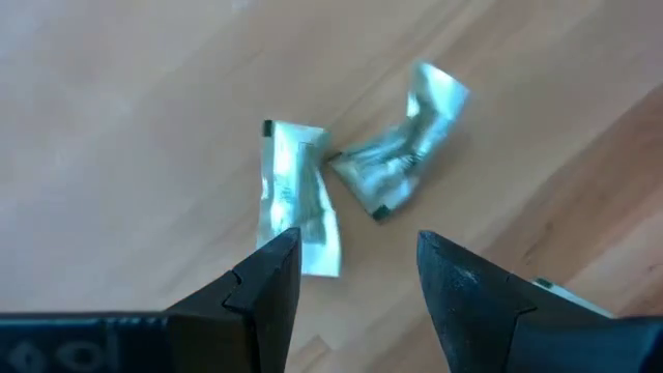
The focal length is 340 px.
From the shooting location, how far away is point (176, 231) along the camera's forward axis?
138 mm

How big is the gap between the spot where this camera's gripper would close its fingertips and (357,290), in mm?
43

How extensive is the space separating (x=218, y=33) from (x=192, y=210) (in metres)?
0.071

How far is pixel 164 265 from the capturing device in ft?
0.456

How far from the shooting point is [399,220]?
14.3cm

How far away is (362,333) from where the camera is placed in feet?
0.482

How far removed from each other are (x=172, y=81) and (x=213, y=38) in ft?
0.077

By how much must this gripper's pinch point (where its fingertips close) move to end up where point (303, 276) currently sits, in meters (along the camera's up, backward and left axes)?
(-0.018, -0.034, 0.023)

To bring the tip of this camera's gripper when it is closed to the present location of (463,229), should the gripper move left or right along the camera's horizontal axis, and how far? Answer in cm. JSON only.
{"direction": "right", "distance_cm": 4.6}

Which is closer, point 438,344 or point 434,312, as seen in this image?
point 434,312

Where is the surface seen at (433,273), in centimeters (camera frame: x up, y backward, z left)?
(-2.3, -9.3, -2.8)

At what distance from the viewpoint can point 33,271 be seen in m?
0.136

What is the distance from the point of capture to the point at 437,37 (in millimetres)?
136

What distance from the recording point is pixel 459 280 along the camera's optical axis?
0.078 metres

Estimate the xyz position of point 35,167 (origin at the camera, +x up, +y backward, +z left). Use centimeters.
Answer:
(0.9, -13.2, 11.9)

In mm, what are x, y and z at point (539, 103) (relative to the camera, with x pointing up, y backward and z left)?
(37, -141, -87)

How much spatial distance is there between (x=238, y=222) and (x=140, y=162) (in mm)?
46

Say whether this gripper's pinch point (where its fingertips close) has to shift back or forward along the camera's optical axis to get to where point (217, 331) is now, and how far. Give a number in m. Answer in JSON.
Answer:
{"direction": "back", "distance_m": 0.063}

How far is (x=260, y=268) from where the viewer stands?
7.6cm

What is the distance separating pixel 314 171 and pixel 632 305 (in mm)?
158

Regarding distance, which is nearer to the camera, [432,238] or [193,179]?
[432,238]

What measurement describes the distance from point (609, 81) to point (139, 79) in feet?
0.639

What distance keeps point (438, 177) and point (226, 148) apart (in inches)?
3.50

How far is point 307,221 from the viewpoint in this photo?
13.3 centimetres
